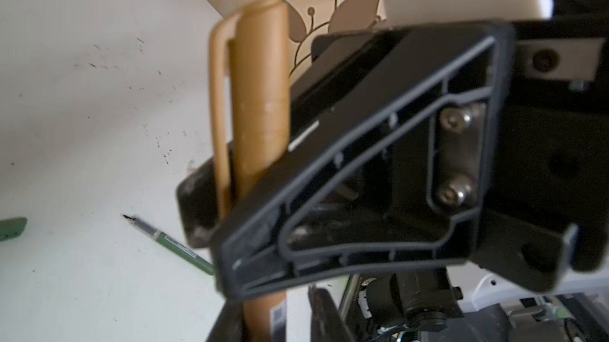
Looking at the image, how far left or right of the fingertips is the green pen seen at column 148, row 229? Reply in plain English.
Around 15.0 centimetres to the left.

What forward advance puts the fingertips level with the green pen seen at column 148, row 229? Reply in plain English.
About 20.1 centimetres.

